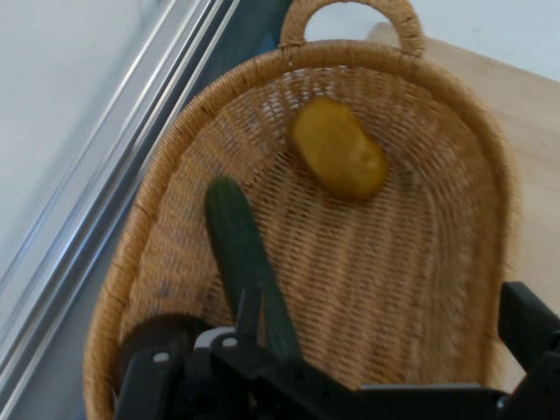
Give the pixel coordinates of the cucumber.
(241, 254)
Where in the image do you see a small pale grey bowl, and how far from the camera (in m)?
Small pale grey bowl not found
